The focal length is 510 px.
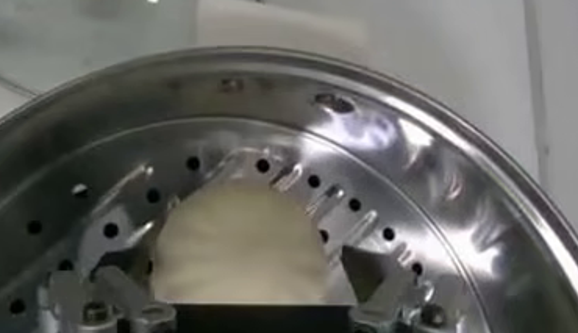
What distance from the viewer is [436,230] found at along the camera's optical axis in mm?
263

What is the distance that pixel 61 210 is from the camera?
0.776 ft

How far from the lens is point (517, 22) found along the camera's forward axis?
52.5cm

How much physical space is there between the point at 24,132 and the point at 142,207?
66mm

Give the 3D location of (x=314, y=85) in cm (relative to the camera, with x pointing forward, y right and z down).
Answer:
(24.5, 1.1, -3.9)

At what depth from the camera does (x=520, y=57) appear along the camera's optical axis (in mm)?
517

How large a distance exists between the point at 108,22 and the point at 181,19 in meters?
0.059

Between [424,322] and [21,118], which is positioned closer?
[424,322]

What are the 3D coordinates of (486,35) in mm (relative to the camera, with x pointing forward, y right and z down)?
(509, 187, -126)

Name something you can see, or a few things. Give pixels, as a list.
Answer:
- baozi (235, 247)

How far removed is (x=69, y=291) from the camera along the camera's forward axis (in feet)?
0.491

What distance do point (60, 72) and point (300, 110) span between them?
0.215 meters

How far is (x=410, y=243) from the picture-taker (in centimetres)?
26.7

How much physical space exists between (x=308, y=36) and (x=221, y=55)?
0.717 feet

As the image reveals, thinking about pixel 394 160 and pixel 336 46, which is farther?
pixel 336 46

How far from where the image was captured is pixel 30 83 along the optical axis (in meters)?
0.359

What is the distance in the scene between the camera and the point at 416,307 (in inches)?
6.27

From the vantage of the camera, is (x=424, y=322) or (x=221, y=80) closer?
(x=424, y=322)
